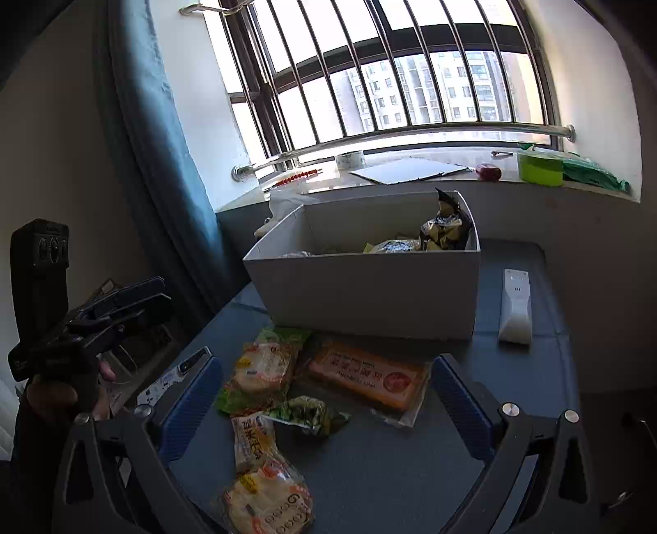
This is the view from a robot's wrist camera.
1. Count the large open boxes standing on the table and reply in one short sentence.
There is one large open box on the table.
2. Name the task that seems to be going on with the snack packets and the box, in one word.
Packing
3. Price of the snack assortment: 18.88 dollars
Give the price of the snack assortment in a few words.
18.88 dollars
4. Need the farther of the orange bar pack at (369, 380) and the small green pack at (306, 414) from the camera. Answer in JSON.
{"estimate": "orange bar pack"}
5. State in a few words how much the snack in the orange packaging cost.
Can't tell from the photo.
